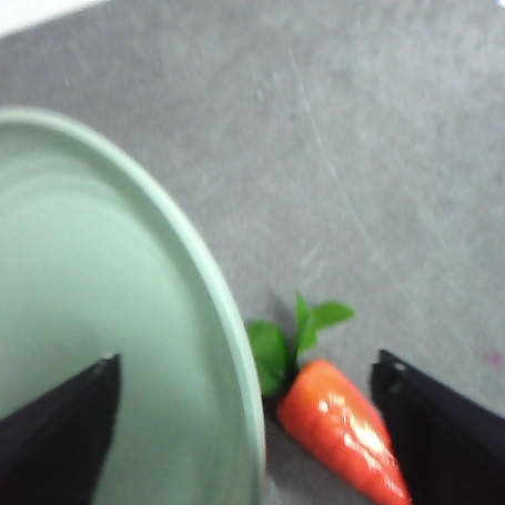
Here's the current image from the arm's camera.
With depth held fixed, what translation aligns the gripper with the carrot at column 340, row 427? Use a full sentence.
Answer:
Pointing the fingers straight at the carrot at column 340, row 427 calls for a shift of 4.5 cm to the right and 8.8 cm down.
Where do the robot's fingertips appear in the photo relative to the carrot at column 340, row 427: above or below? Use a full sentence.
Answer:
The robot's fingertips appear above the carrot at column 340, row 427 in the photo.
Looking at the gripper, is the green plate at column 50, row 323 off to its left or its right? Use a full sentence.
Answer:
The green plate at column 50, row 323 lies to the gripper's left.
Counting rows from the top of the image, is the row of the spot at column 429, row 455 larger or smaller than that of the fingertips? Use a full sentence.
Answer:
The row number is larger for the spot at column 429, row 455.
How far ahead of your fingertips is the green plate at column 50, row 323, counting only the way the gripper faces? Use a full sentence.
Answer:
Counting only the direction the gripper points, the green plate at column 50, row 323 is ahead of the jaw tips by 6.0 cm.
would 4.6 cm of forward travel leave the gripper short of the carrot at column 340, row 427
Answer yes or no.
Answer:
Yes.
